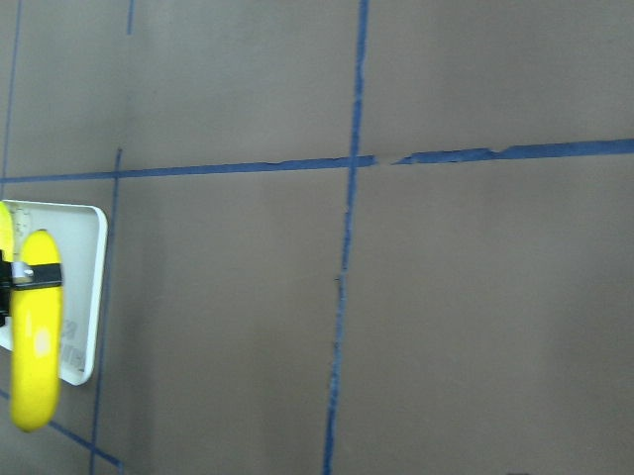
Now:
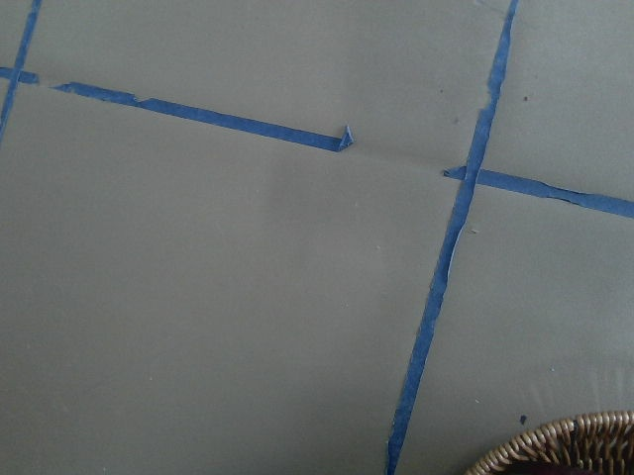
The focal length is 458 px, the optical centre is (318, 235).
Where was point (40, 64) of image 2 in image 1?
[375, 146]
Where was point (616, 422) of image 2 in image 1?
out of view
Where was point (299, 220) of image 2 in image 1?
out of view
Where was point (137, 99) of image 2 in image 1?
[493, 151]
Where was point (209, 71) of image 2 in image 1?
[577, 100]
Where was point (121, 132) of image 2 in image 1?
[483, 188]
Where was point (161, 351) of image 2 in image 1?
[600, 418]
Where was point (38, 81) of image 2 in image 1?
[377, 162]
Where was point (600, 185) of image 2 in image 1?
out of view
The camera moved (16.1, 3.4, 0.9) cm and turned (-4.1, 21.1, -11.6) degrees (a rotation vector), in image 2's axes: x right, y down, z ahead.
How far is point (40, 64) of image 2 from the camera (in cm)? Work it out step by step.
Match in image 1: (375, 146)
Lens distortion: small
Corrected for the turn = (375, 146) rotated by (4.1, -21.1, 11.6) degrees = (226, 106)
Shift in x = 226 - 40 = 186 px
Pixels from centre = 226 - 318 = -92 px
Depth = (focal length * move right - pixels from centre * move ahead) / shift = (458 * 16.1 - (-92) * 0.9) / 186 = (7373.8 - (-82.8)) / 186 = 7456.6 / 186 = 40.1 cm
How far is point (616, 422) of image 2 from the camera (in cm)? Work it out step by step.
Match in image 1: out of view, so can't triangulate
Estimated depth ~ 23.8 cm
